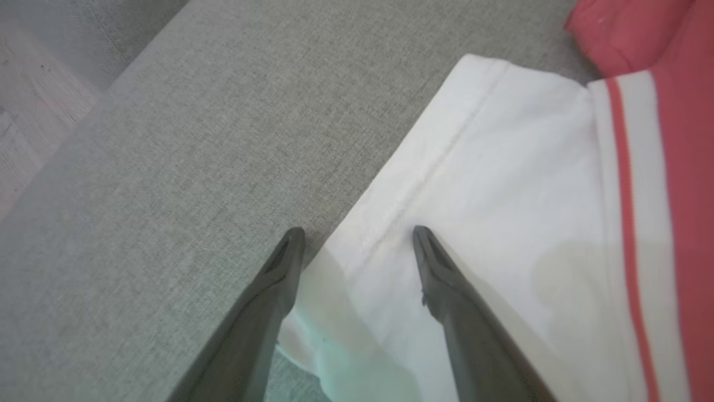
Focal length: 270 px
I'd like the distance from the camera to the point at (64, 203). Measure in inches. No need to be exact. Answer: I'd estimate 6 inches.
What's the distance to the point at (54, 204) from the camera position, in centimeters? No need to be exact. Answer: About 14 centimeters from the camera.
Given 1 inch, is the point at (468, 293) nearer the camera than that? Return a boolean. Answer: False
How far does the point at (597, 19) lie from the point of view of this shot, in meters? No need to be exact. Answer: Maybe 0.11 meters.
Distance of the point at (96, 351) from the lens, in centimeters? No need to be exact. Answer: That's 12 centimeters.
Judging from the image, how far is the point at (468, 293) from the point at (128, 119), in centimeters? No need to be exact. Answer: My estimate is 19 centimeters.
